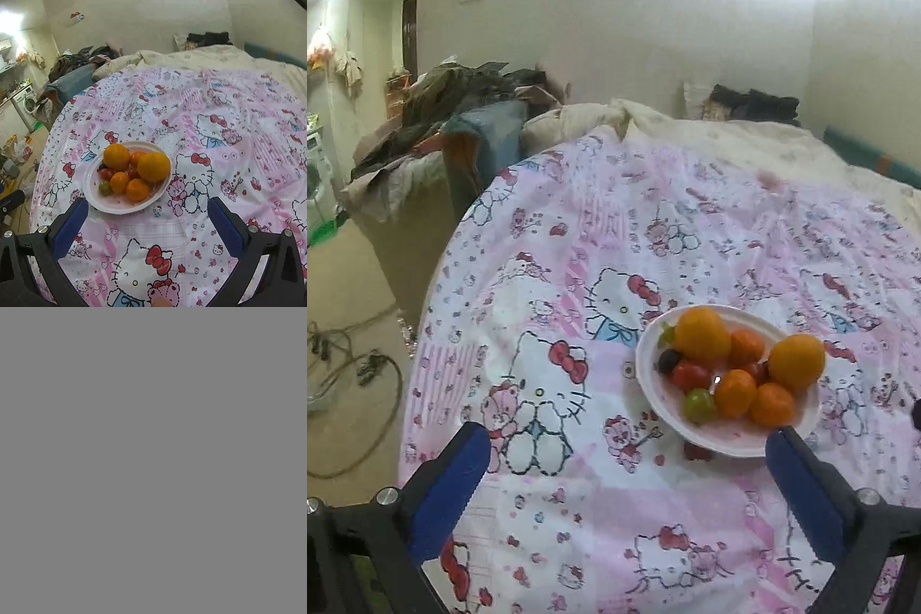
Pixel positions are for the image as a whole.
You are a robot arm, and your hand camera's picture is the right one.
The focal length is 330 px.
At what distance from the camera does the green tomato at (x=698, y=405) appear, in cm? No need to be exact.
28
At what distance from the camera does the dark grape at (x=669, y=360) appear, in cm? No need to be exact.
32
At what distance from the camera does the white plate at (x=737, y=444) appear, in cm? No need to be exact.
27
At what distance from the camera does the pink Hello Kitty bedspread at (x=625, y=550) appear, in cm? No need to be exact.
20
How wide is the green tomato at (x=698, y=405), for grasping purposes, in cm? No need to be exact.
3
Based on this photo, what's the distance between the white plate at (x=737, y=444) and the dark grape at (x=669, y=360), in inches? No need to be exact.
4
